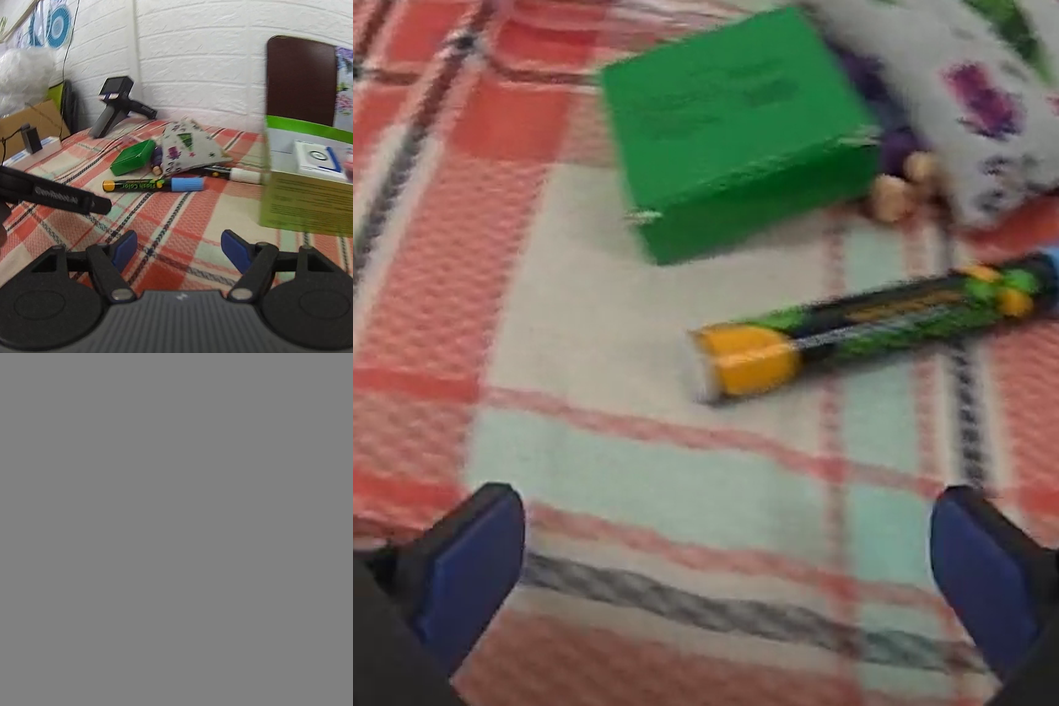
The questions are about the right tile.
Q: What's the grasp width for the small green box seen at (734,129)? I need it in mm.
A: approx. 60 mm
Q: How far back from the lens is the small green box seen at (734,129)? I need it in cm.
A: approx. 21.2 cm
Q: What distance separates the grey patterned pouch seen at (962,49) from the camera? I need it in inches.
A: approx. 9.3 in
